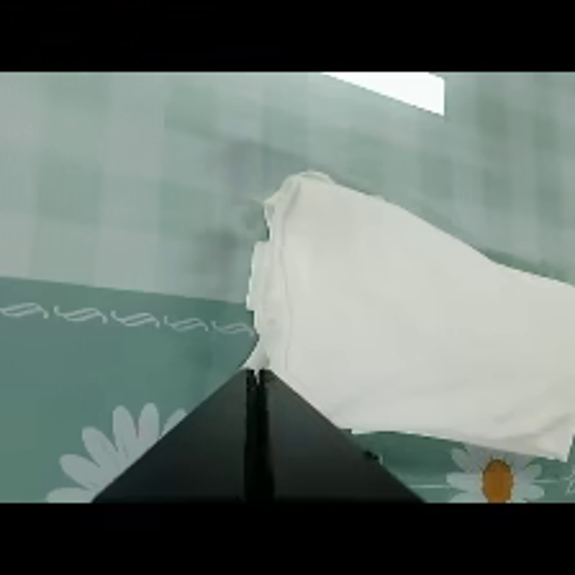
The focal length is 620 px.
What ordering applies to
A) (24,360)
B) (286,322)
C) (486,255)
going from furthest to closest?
1. (486,255)
2. (286,322)
3. (24,360)

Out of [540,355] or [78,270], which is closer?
[78,270]

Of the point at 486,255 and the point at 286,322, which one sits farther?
the point at 486,255

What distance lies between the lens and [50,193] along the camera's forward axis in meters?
0.378

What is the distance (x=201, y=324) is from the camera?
0.413 m

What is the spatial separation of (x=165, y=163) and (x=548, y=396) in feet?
1.307

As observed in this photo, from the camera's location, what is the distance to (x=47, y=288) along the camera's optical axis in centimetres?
36.7

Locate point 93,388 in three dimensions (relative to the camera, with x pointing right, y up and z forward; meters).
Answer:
(-0.105, -0.055, 0.371)

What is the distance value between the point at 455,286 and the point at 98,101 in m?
0.319

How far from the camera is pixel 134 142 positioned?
1.350 feet

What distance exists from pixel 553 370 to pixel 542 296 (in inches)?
2.74

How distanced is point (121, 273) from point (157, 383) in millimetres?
74

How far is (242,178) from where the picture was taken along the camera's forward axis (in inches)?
17.64

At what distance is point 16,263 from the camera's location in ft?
1.183

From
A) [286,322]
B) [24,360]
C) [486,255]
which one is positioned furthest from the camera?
[486,255]

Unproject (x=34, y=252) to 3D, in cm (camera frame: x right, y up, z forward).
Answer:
(-13.9, 2.7, 36.7)

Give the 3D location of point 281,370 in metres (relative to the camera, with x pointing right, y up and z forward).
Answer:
(0.009, -0.052, 0.438)

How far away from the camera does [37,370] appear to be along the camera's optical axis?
0.356m

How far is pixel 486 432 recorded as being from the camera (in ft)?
1.703

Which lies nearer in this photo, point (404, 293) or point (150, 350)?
point (150, 350)

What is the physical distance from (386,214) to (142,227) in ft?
0.670

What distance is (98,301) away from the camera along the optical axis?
0.381 metres

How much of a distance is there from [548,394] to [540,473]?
72 mm
